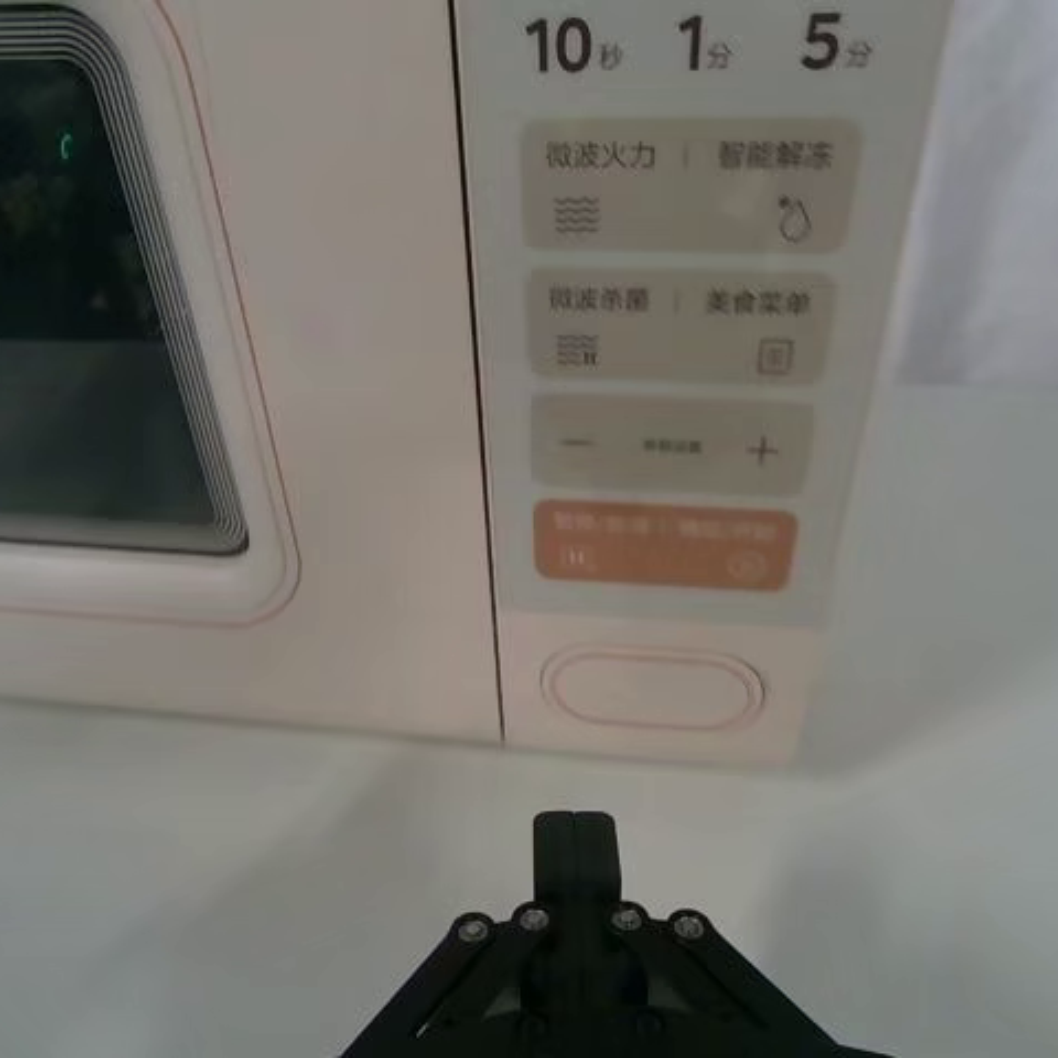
Please estimate the real-world length of the button at (649, 691), taking its longest visible dimension. Measure in centimeters. Leave out the unit.
Answer:
5.6
How long is the orange key at (666, 545), as best you can tell? Measure in centimeters. Leave out the unit.
Answer:
5.8
depth of the orange key at (666, 545)
Measure in centimeters. Leave out the unit.
Answer:
19.7
